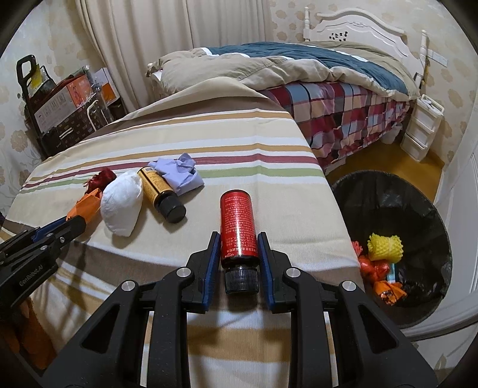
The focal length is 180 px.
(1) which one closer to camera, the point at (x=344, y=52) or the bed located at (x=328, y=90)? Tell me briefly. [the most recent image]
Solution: The bed located at (x=328, y=90) sits closer.
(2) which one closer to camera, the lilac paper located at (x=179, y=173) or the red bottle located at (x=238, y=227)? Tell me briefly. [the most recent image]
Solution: Pretty sure it's the red bottle.
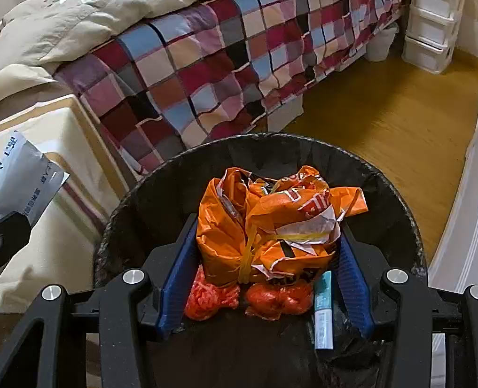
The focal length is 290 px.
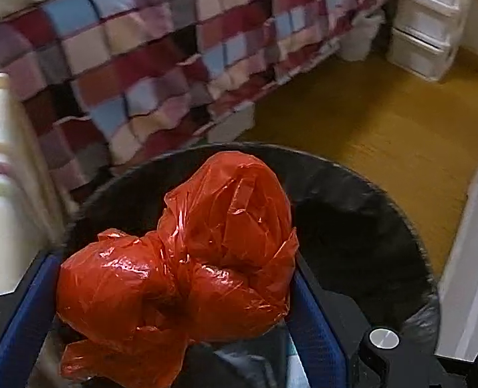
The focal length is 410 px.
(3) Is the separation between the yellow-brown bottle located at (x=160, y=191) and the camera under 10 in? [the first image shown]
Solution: yes
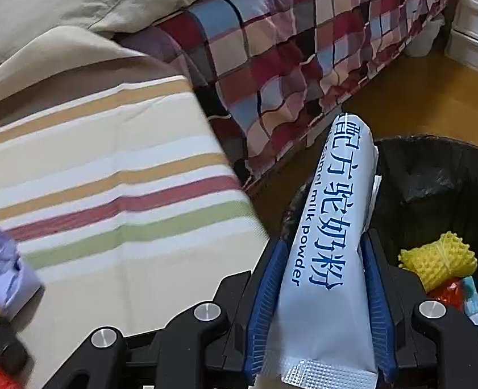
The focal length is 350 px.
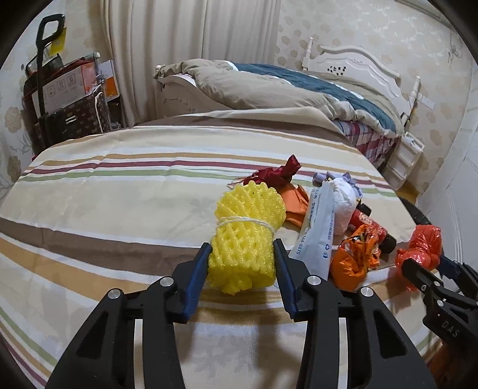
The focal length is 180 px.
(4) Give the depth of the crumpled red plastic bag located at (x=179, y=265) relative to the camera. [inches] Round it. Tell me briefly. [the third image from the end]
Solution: Roughly 4 in from the viewpoint.
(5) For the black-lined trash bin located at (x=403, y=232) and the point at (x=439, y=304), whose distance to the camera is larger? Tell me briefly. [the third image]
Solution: I'd go with the black-lined trash bin located at (x=403, y=232).
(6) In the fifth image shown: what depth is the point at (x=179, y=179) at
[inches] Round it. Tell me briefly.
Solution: It's about 8 in away.
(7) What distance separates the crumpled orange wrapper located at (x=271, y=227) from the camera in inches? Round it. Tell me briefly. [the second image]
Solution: Around 4 in.
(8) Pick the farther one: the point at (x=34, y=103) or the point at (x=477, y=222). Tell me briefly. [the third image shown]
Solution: The point at (x=477, y=222) lies farther out.
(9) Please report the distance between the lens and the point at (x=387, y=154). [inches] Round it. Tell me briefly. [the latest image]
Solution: That's 55 in.
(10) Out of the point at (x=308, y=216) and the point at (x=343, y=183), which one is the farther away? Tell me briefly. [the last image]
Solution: I'd go with the point at (x=343, y=183).
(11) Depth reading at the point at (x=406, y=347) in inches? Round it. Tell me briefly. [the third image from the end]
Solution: The camera is 3 in from the point at (x=406, y=347).
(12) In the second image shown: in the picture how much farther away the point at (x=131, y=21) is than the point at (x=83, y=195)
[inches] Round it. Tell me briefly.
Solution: About 7 in.
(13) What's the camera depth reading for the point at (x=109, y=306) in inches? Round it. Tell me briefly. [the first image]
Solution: 2 in from the camera.
